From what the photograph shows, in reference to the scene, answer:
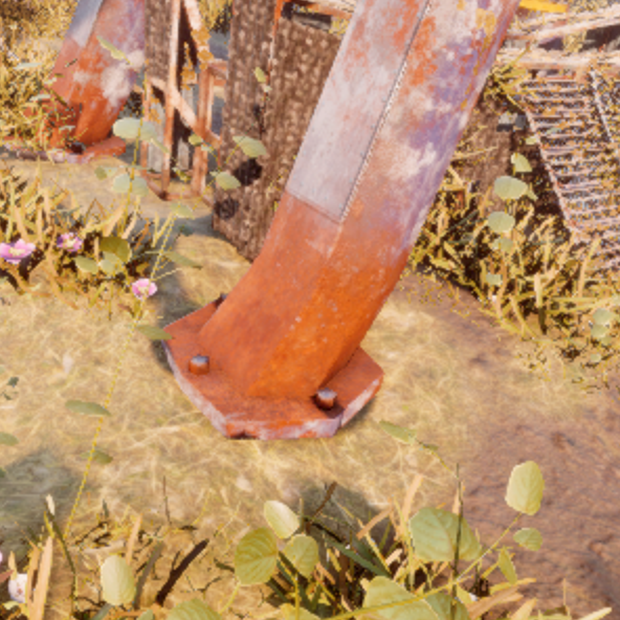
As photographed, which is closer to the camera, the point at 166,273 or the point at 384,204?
the point at 384,204

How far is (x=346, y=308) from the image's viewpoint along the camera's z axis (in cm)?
743

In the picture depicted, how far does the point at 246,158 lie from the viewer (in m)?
9.42

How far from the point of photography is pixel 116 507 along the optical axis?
19.8 feet

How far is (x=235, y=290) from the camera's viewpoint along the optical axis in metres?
8.05

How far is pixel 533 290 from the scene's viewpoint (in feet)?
32.2

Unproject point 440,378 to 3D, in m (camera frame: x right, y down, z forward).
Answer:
(1.69, 0.84, 8.72)

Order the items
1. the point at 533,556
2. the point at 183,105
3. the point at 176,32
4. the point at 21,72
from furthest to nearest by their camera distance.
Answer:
the point at 21,72 > the point at 183,105 > the point at 176,32 > the point at 533,556

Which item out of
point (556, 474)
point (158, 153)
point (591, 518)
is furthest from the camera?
point (158, 153)

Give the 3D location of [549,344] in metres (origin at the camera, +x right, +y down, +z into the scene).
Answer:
(3.32, 0.44, 9.31)

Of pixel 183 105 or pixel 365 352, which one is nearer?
pixel 365 352

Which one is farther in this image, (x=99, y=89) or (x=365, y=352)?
(x=99, y=89)

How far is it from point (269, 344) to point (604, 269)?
691 centimetres

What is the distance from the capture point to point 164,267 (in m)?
9.08

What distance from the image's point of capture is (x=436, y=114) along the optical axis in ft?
22.6

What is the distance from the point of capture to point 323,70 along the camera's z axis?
8.92 metres

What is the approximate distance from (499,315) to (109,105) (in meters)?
8.73

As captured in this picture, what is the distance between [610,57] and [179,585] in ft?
43.3

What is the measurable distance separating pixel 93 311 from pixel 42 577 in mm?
4777

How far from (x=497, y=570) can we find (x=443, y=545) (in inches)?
107

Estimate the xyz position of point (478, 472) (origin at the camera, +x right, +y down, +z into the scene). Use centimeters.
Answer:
(185, 174, 748)

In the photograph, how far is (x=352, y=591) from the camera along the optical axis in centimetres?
515

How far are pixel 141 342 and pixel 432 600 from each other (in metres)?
5.01
